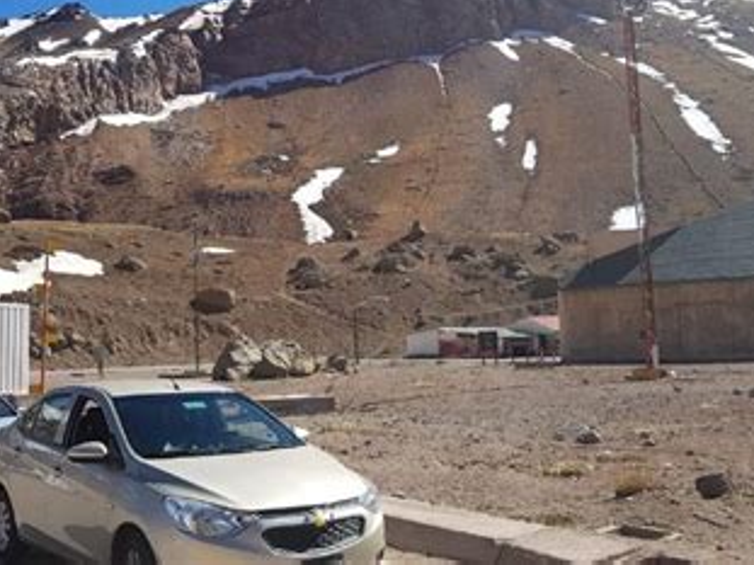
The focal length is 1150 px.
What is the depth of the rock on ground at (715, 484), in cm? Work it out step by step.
Opposite edges: (694, 485), (731, 485)
Real size ~ 39.9 cm
Size in pixels = 731 - 694 = 37 px
Depth = focal length * real size / size in pixels = 1150 * 39.9 / 37 = 1240.1 cm
